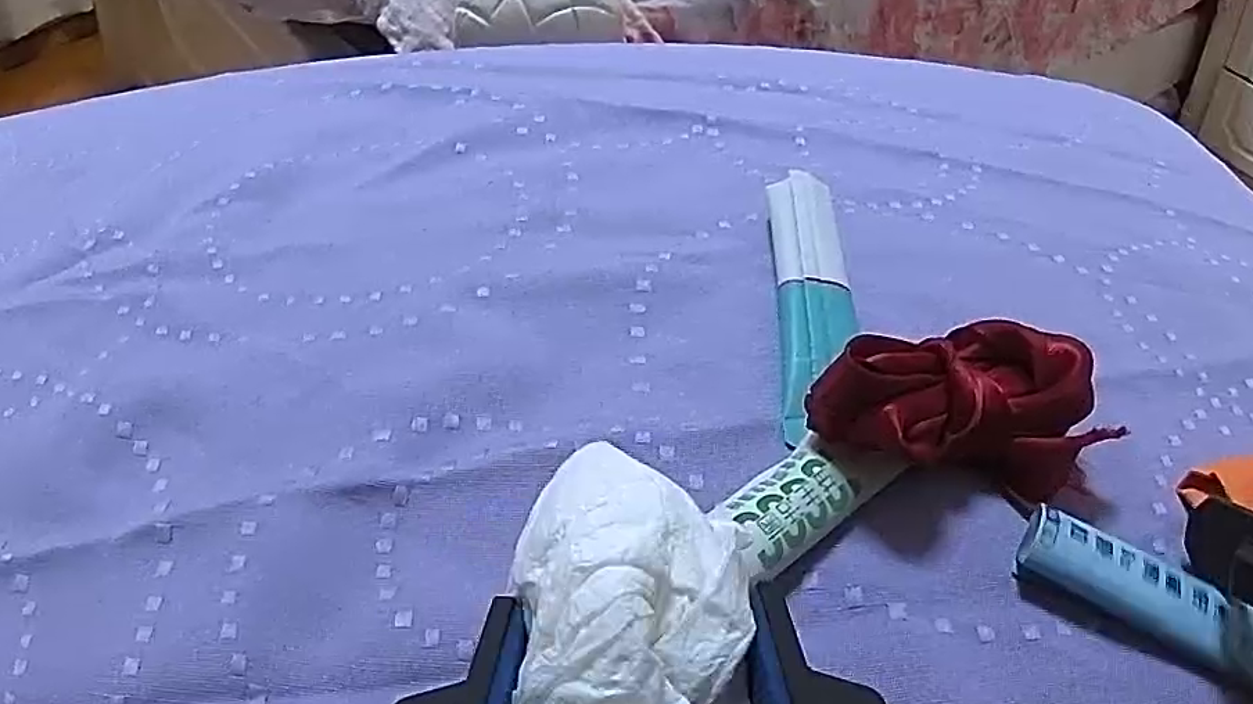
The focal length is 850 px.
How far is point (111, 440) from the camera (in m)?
0.175
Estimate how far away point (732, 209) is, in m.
0.247
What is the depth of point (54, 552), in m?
0.152
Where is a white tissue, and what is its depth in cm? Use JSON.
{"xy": [632, 582], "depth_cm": 10.1}
